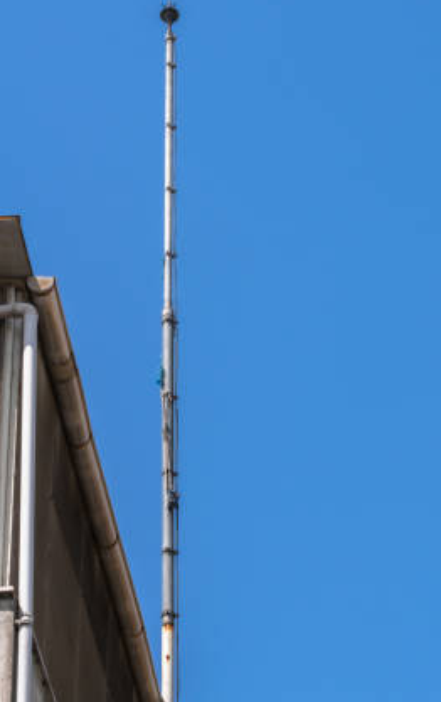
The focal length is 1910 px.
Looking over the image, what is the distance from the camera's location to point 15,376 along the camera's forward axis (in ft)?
48.3

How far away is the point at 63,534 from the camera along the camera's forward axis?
15.6m

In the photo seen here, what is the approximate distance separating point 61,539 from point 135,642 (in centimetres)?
297

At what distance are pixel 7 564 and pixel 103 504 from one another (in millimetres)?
2982

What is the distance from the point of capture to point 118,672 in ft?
58.3

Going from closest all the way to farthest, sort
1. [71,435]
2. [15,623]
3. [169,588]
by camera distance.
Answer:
[15,623], [71,435], [169,588]

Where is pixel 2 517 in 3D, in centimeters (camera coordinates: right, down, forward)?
(-160, 123, 1407)

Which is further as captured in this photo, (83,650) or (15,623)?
(83,650)

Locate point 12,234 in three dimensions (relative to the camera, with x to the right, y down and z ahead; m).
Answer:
(-1.60, -0.90, 14.77)

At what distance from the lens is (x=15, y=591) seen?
13.5 m

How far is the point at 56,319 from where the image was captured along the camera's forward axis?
15.1 metres

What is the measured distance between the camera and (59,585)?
15290 millimetres

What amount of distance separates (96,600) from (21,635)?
369cm

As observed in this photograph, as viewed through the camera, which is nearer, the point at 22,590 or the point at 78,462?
the point at 22,590

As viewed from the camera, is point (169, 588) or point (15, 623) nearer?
point (15, 623)

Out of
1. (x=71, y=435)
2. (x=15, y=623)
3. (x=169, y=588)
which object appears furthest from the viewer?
(x=169, y=588)

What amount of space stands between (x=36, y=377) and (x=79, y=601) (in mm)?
2304

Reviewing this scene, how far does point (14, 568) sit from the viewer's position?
45.2 feet

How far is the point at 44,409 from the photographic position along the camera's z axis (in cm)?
1534

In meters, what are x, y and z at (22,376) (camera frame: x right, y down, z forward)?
(-1.52, 0.19, 14.67)

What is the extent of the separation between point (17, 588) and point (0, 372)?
197 cm

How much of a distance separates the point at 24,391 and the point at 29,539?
1264 millimetres

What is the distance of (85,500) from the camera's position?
54.4ft
